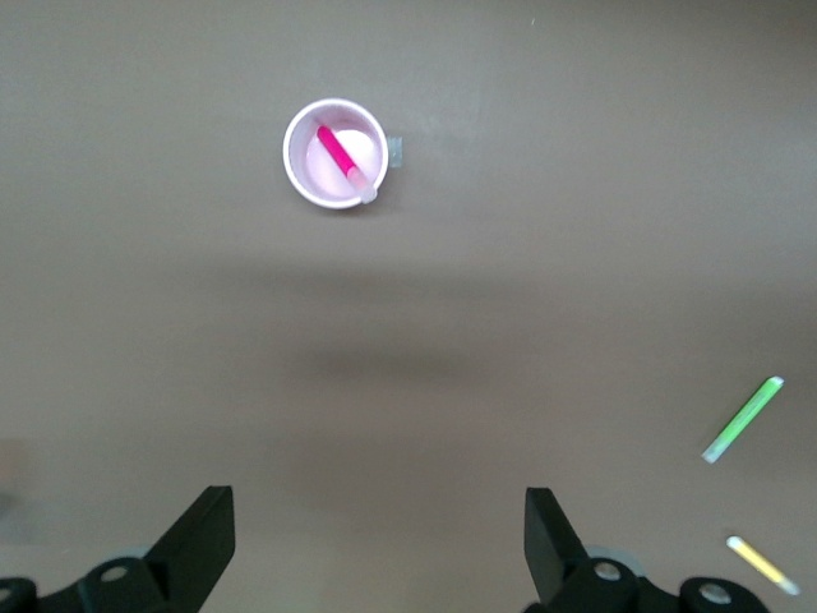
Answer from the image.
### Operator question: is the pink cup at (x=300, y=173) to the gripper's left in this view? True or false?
true

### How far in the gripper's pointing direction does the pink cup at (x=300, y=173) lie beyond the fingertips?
About 12.9 inches, forward only.

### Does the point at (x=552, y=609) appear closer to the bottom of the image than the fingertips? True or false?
True.

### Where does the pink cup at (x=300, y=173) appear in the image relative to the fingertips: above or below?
The pink cup at (x=300, y=173) appears above the fingertips in the image.

